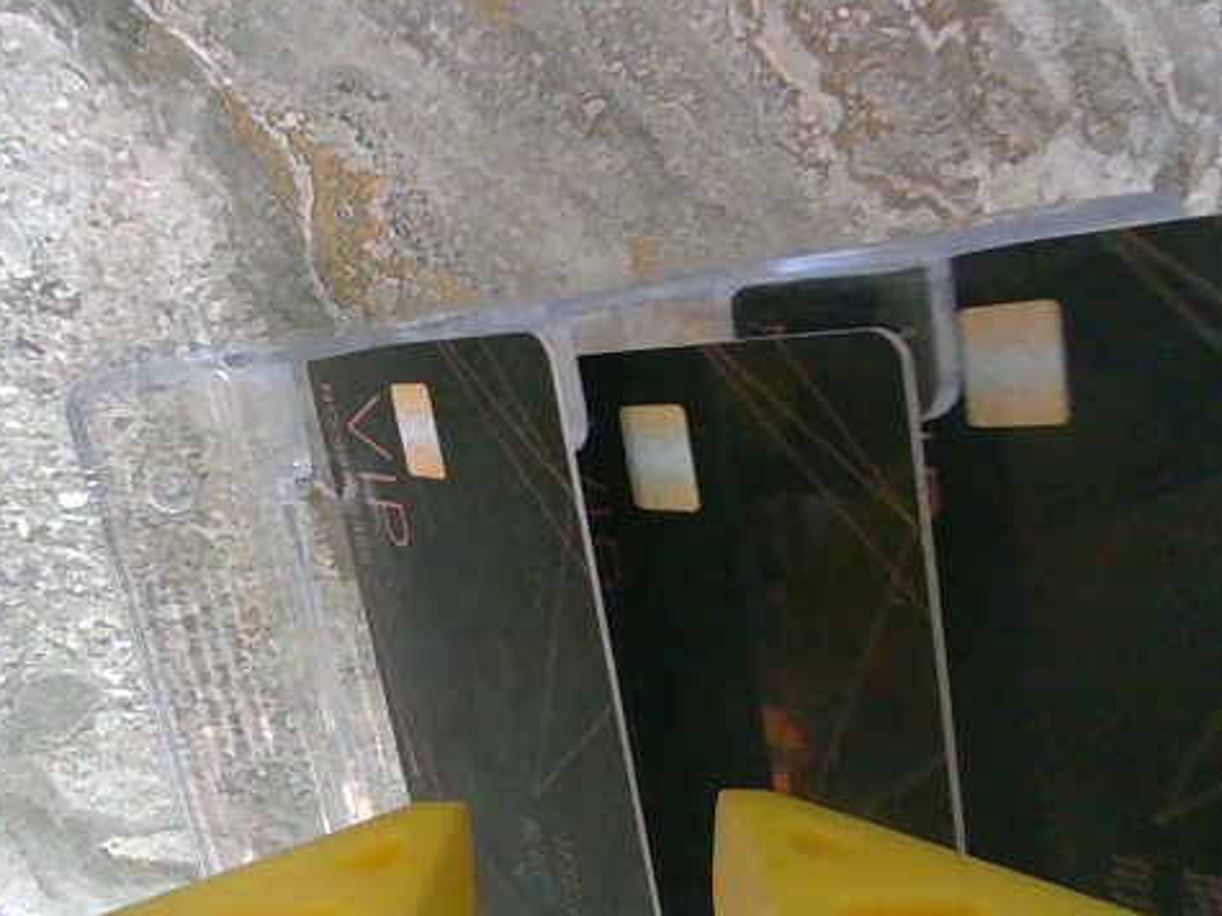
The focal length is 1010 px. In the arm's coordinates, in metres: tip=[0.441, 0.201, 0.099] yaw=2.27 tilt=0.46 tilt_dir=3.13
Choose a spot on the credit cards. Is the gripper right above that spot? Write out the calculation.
Credit cards: pixel (762, 621)
Going straight down, the gripper lands at: (551, 781)
Gap right in the picture ≈ 0.018 m
Gap up in the picture ≈ 0.019 m
Picture right, in the arm's axes = (cos(yaw), sin(yaw)) = (cos(2.27), sin(2.27)) = (-0.644, 0.765)
Picture up, in the arm's axes = (-sin(yaw), cos(yaw)) = (-0.765, -0.644)
Move = gap right × picture right + gap up × picture up = 0.018 × (-0.644, 0.765) + 0.019 × (-0.765, -0.644) = (-0.026, 0.002) m
Target = tip + move = (0.441, 0.201) + (-0.026, 0.002) = (0.415, 0.203) m
Distance to move = √((-0.026)² + 0.002²) = 0.026 m
Lined up (within 0.02 m)? 0.026 ≥ 0.02, so no
